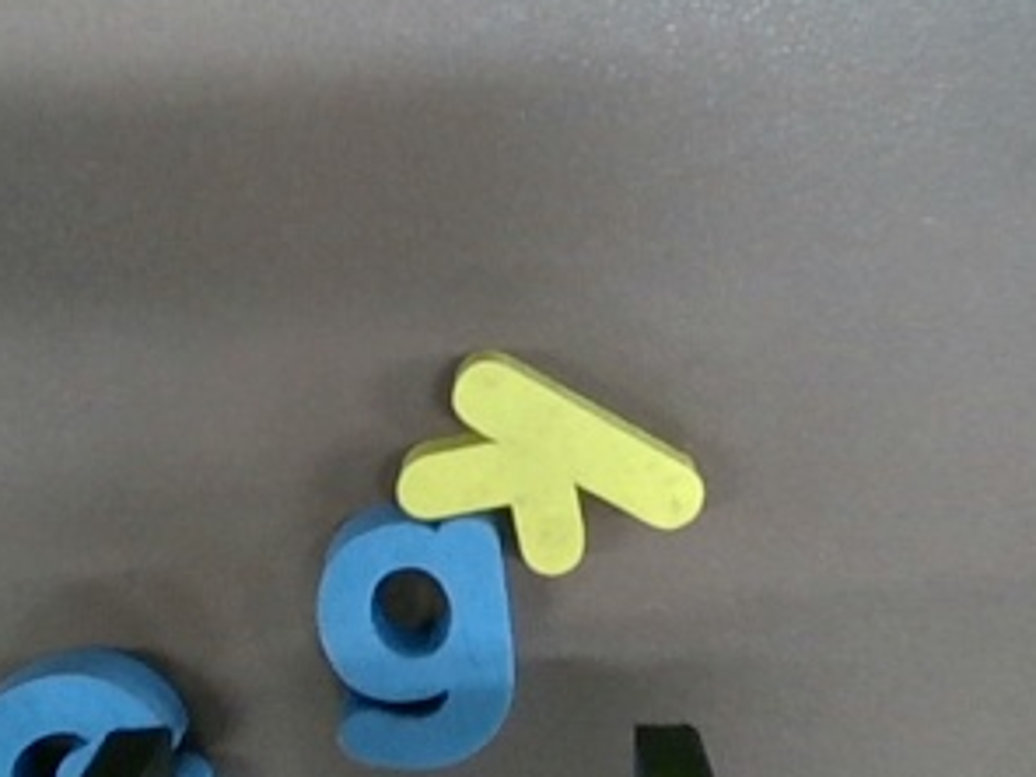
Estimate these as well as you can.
* **the blue foam letter at (432, 691) breadth:** 23 mm
